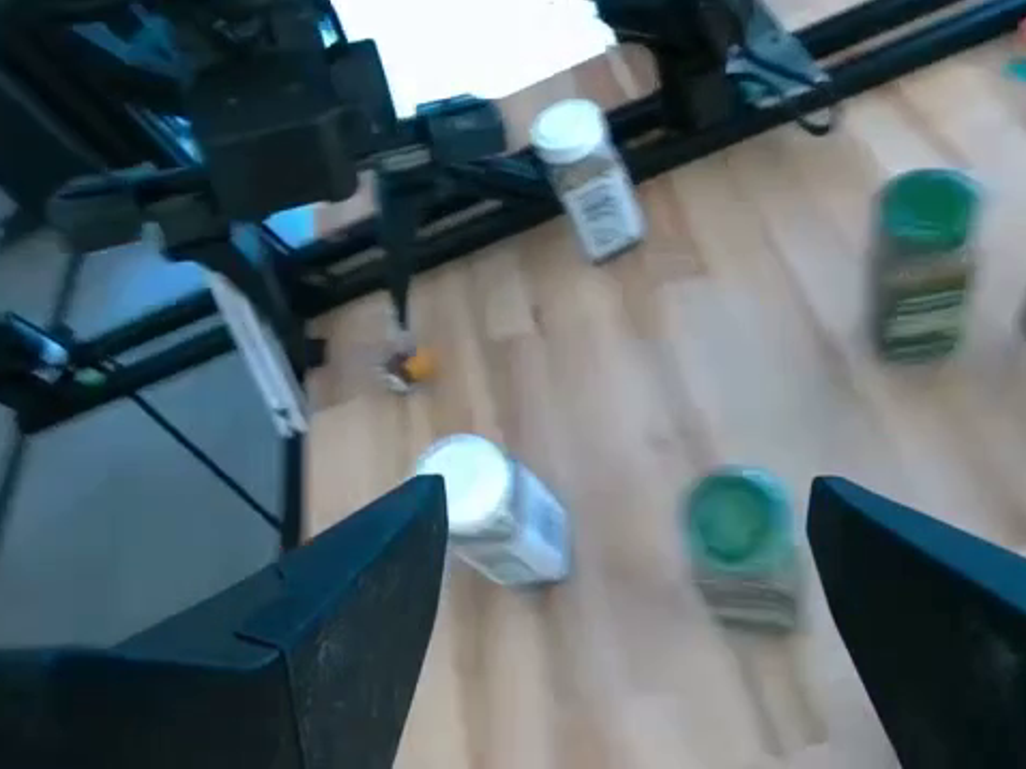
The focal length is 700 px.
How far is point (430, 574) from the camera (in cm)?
9.6
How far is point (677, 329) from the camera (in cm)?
45.6
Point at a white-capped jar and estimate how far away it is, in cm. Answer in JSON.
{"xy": [569, 134], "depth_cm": 42.7}
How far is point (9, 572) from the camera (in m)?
1.68
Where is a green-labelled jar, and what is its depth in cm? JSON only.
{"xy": [928, 198], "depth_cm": 31.5}
